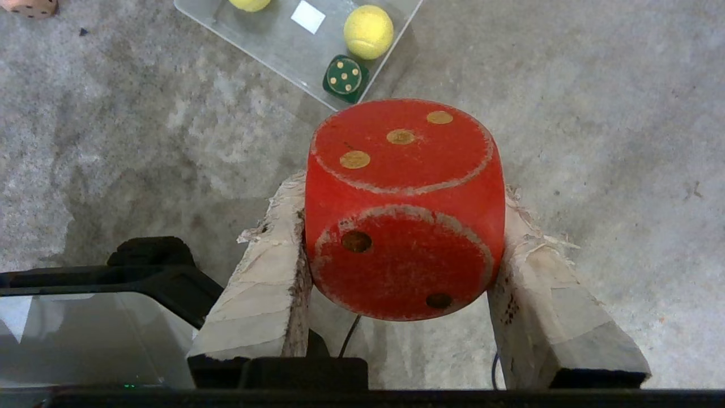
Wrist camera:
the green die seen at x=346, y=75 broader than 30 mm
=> yes
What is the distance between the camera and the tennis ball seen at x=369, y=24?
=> 469 mm
